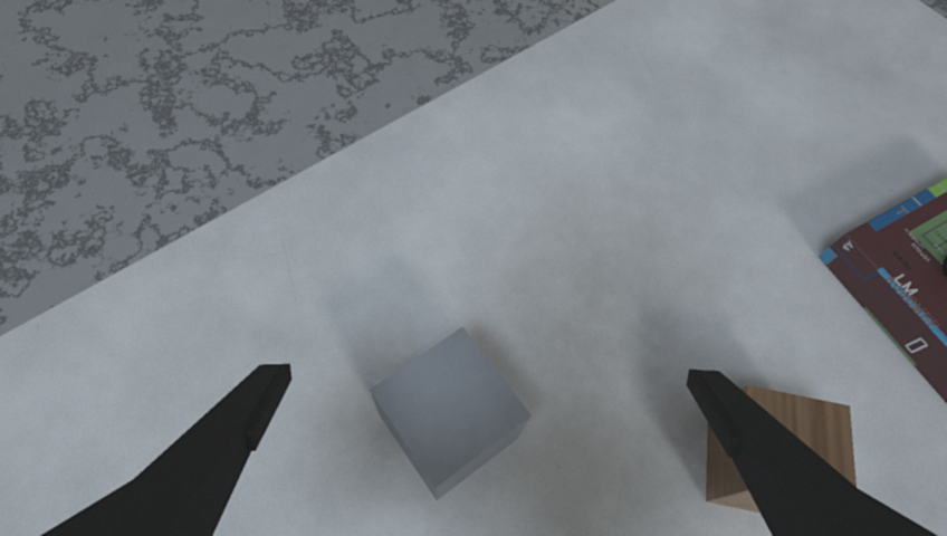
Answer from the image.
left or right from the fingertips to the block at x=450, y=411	left
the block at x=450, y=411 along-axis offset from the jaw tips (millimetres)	38
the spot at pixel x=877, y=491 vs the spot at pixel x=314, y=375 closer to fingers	spot at pixel x=314, y=375
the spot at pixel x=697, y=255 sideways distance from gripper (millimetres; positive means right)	94
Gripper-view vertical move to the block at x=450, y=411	down
